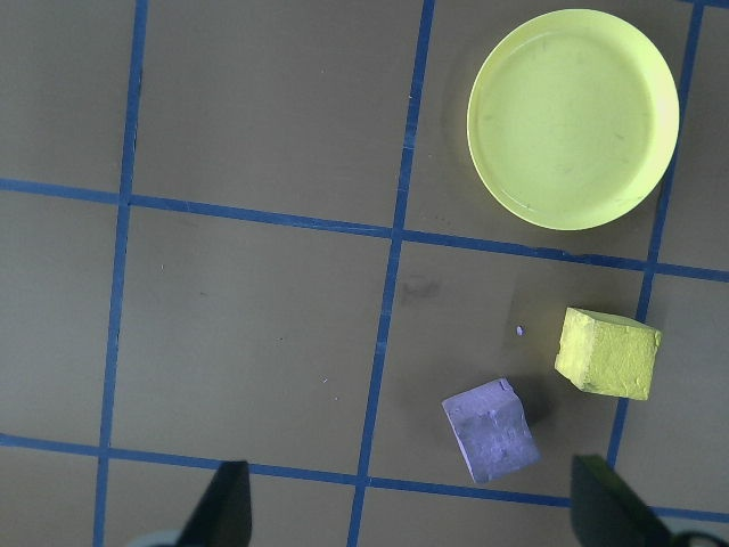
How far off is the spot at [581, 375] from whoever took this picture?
44.1 cm
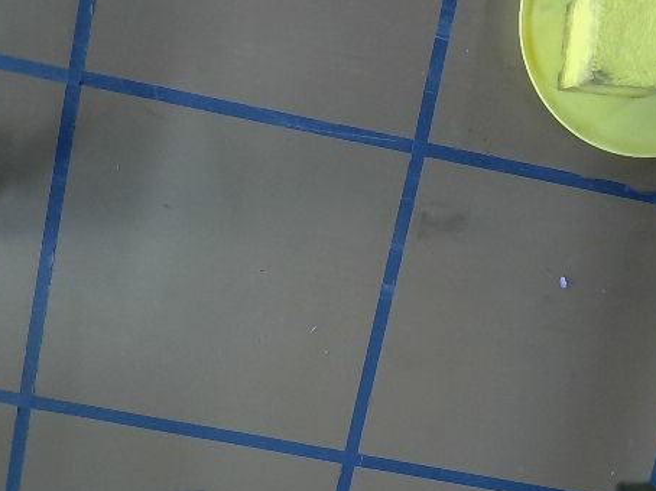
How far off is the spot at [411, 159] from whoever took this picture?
47.7 cm
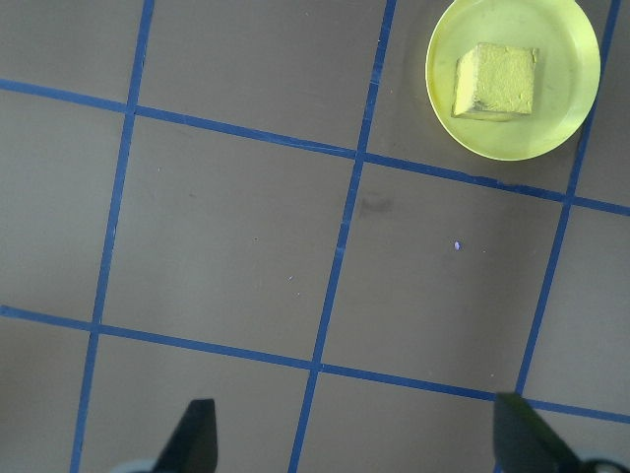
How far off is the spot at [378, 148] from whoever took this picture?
48.8 cm
